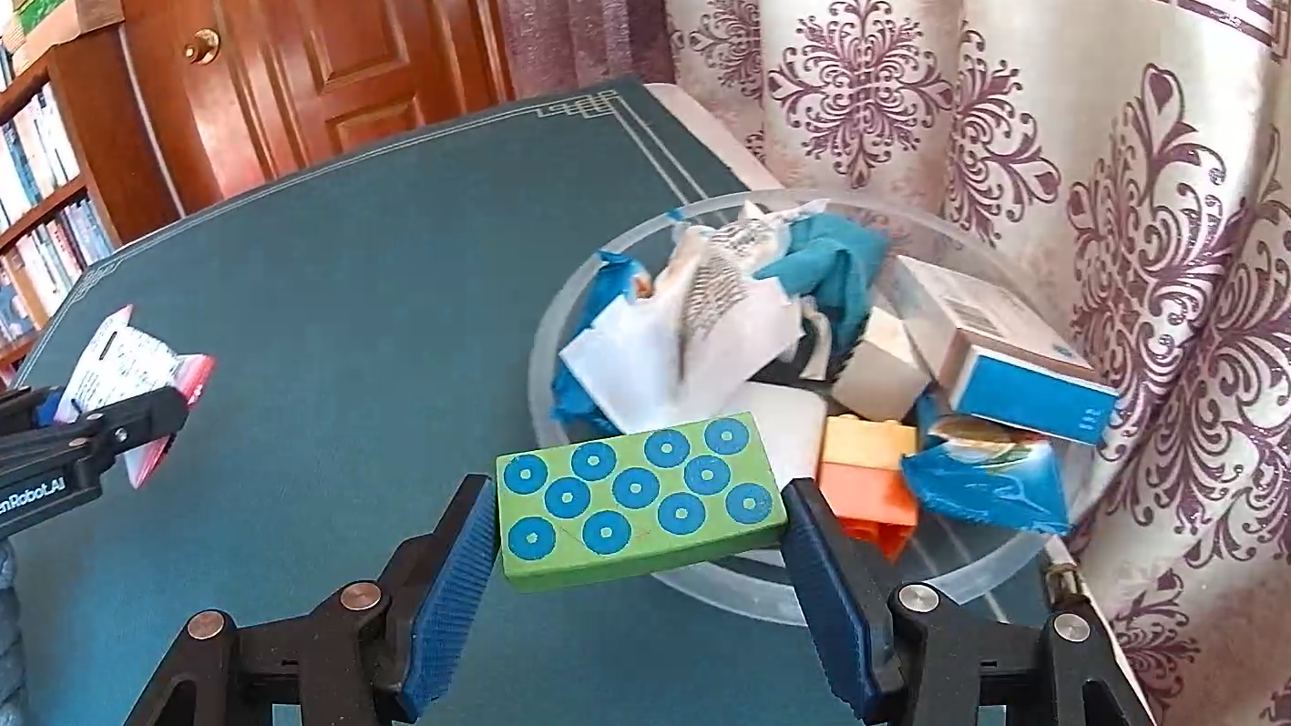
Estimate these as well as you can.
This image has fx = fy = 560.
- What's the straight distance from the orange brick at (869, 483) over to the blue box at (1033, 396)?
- From the orange brick to the blue box it is 5.8 cm.
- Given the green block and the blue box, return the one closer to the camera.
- Of the green block and the blue box, the one in front from the camera's view is the green block.
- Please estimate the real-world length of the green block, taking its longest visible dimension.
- The estimate for the length of the green block is 5.9 cm.
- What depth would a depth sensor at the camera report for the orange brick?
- From the viewpoint of this photo, the orange brick is 15.6 cm away.
